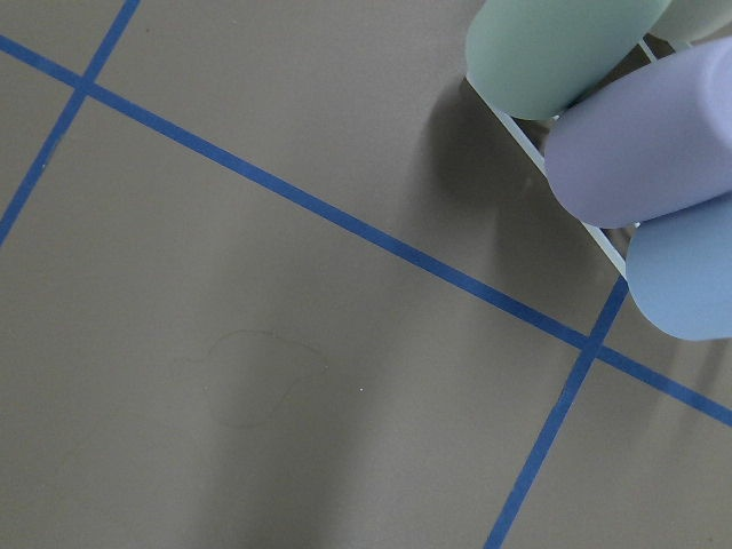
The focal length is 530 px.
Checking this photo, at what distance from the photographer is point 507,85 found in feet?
0.94

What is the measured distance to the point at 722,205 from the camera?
0.24 metres

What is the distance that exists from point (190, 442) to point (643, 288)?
0.30 metres

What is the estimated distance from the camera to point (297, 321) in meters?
0.36

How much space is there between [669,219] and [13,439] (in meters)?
0.43

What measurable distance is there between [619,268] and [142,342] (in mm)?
326

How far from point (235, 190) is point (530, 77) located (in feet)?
0.67

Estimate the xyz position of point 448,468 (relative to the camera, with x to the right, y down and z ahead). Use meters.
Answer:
(0.055, 0.130, 0.350)

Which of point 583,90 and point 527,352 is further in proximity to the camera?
point 527,352

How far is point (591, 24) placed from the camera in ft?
0.76

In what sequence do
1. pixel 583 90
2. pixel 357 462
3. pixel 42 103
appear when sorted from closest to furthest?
pixel 583 90 → pixel 357 462 → pixel 42 103

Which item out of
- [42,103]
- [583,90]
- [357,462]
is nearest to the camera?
[583,90]

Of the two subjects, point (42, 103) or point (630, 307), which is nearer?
point (630, 307)

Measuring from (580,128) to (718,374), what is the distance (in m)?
0.20

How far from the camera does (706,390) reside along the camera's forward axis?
34.7 centimetres

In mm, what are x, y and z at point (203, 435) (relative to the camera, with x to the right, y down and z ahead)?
(-110, 110, 357)

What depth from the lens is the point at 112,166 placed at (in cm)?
37.2

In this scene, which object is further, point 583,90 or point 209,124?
point 209,124

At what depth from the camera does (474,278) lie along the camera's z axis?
0.36 metres

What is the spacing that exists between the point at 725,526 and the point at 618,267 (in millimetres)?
182

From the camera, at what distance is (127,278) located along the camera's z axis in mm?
366

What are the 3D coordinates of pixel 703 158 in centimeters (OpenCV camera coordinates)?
(13.9, -4.7, 21.6)

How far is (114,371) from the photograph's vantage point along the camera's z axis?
36.2 centimetres
